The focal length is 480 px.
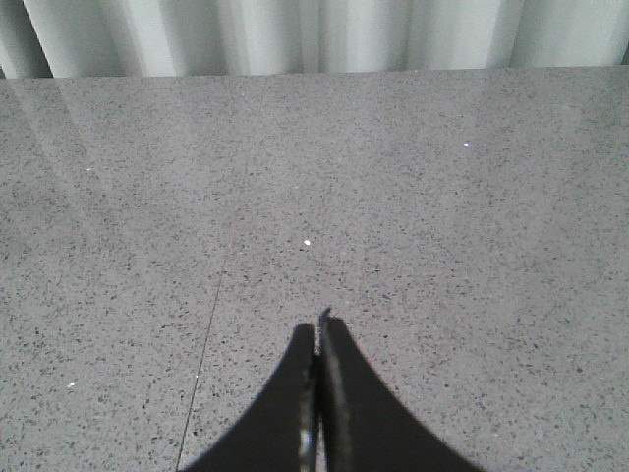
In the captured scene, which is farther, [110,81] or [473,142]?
[110,81]

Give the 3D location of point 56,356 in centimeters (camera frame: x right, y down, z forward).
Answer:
(-16.7, 8.6, 32.0)

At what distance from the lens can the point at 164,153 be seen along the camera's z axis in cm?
49.1

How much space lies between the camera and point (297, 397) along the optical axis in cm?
8.0

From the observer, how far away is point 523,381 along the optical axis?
296 mm

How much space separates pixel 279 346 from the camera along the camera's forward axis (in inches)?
12.55

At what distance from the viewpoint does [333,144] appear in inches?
19.48

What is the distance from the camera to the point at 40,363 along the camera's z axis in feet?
1.038

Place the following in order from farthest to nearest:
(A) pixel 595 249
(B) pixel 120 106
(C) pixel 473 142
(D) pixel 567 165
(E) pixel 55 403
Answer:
(B) pixel 120 106
(C) pixel 473 142
(D) pixel 567 165
(A) pixel 595 249
(E) pixel 55 403

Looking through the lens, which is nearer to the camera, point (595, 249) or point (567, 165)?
point (595, 249)

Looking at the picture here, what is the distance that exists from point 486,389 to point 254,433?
259 millimetres

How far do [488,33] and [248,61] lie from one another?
0.966 feet

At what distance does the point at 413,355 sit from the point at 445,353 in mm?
21

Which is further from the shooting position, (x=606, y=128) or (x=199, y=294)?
(x=606, y=128)

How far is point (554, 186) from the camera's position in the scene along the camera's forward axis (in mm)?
433

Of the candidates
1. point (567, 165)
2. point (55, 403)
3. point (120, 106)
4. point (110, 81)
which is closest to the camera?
point (55, 403)

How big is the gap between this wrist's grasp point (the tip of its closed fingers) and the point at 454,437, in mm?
195

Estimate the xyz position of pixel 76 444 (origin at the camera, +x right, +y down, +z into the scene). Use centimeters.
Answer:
(-13.3, 12.5, 27.6)

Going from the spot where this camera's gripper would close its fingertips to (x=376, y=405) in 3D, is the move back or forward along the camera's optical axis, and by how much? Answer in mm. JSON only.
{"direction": "back", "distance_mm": 39}

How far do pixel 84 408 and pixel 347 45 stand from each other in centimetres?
48.6

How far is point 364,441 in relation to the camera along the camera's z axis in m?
0.067

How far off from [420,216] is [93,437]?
282mm

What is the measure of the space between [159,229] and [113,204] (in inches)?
2.42

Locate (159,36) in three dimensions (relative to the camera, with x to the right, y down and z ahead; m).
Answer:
(-0.178, -0.220, 0.572)

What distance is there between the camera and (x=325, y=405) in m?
0.091

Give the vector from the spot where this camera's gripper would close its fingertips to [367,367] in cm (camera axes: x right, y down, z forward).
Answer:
(0.7, -0.5, -2.6)

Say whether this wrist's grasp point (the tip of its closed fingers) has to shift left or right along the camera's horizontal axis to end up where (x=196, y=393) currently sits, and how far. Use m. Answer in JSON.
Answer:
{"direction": "left", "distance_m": 0.073}
